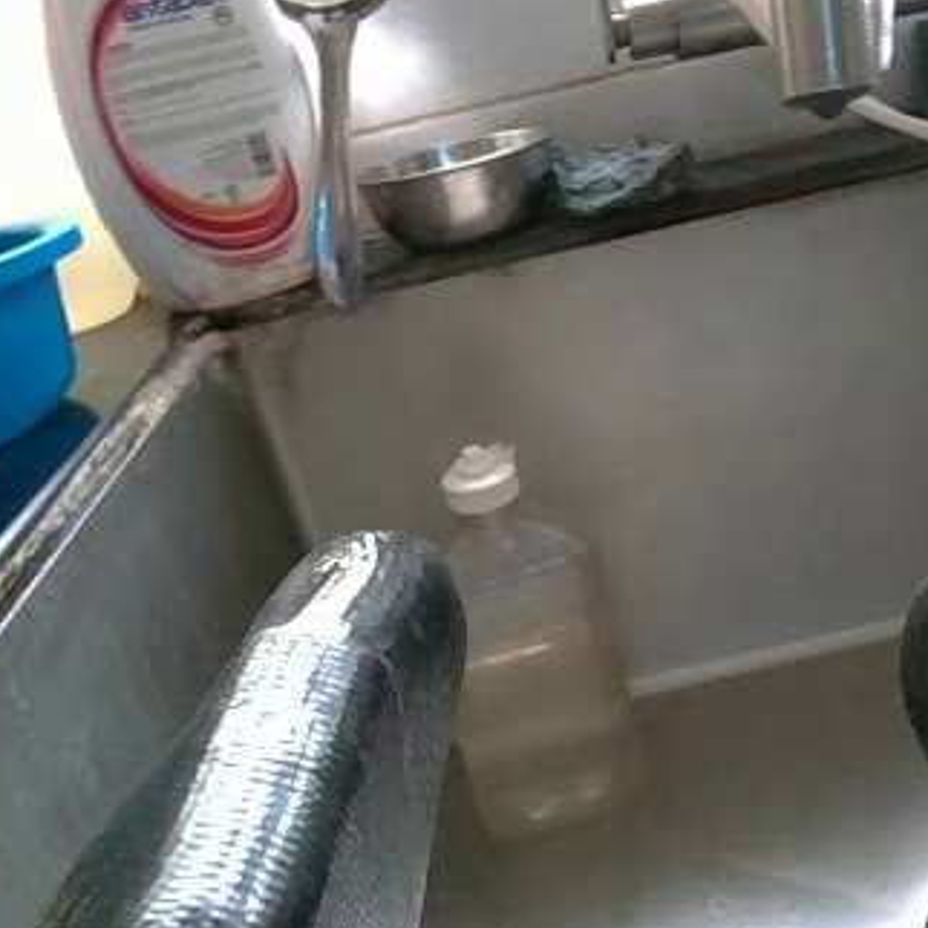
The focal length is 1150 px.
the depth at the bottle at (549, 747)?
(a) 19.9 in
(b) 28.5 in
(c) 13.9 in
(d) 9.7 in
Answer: a
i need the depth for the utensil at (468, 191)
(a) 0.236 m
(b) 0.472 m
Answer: b
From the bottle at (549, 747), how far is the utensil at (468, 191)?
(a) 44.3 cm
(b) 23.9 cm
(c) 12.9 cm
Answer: b
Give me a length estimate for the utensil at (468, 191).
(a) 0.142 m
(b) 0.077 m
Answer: b
